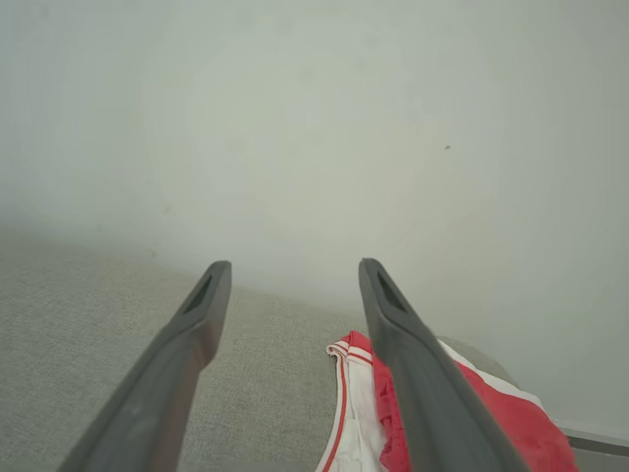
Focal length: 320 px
depth at the spot at x=199, y=310 (millimeters): 83
distance from camera to the spot at x=2, y=294 (millimeters): 268
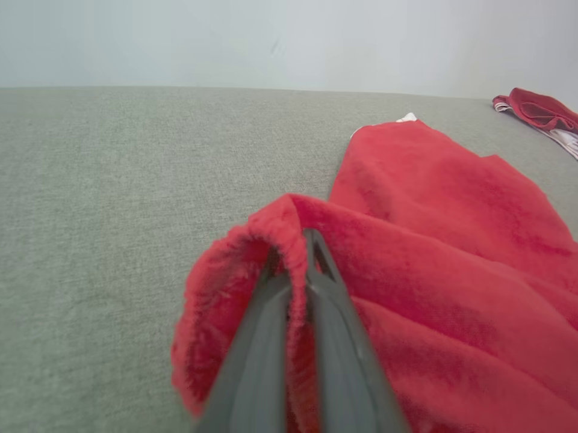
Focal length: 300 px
depth at the spot at x=548, y=155 (millimeters): 321
distance from camera to the spot at x=21, y=401 (millimeters): 90
